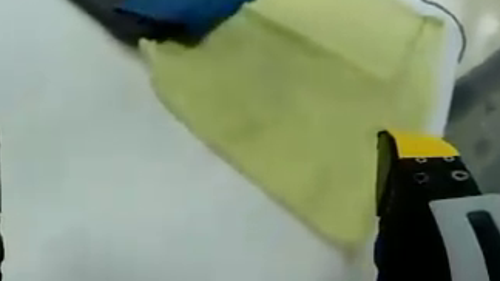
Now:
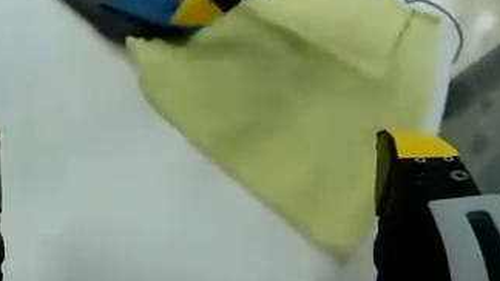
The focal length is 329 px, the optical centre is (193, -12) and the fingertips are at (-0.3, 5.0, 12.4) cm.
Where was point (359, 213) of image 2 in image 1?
[365, 211]
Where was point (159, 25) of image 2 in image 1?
[168, 25]
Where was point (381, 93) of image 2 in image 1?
[386, 94]
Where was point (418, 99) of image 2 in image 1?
[423, 101]
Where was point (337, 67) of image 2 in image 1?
[343, 68]
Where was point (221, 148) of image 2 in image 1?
[231, 148]
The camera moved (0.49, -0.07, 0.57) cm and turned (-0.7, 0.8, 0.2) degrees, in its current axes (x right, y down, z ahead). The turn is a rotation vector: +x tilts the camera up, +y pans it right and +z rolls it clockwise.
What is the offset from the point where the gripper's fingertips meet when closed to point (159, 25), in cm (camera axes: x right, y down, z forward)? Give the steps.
Same point in image 1: (168, 25)
Lens distortion: small
Without the rotation = (168, 25) rotated by (0.7, -0.8, -0.2) degrees = (164, 21)
Parallax in x = 164 - 159 = 5 px, too small to triangulate
Estimated depth ≈ 28.7 cm
Right of the camera = (x - centre x) · depth / focal length = (159 - 193) · 28.7 / 329 = -3.0 cm
Down from the camera = (y - centre y) · depth / focal length = (25 - (-12)) · 28.7 / 329 = 3.2 cm
From the fingertips = (right, down, depth) - fingertips = (-3.0, 3.2, 28.7) - (-0.3, 5.0, 12.4) = (-2.7, -1.8, 16.3) cm
Is that point where the fingertips would close? no
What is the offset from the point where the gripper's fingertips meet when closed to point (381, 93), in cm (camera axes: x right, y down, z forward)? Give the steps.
Same point in image 1: (386, 94)
Lens distortion: too large to triangulate
Estimated depth ≈ 25.6 cm
Right of the camera ≈ 17.4 cm
Down from the camera ≈ 9.7 cm
From the fingertips = (right, down, depth) - fingertips = (17.4, 9.7, 25.6) - (-0.3, 5.0, 12.4) = (17.7, 4.7, 13.2) cm
Is that point where the fingertips would close? no
